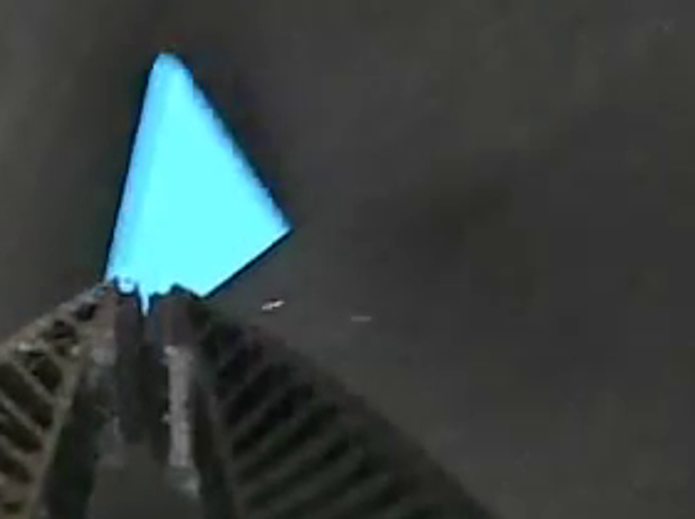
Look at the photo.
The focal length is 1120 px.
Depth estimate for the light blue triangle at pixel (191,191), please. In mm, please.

168 mm

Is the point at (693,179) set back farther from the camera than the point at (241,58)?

Yep

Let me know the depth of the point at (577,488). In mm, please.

214 mm

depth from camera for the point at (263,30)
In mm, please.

166 mm

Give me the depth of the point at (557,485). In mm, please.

213 mm

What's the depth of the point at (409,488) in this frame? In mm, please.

101 mm

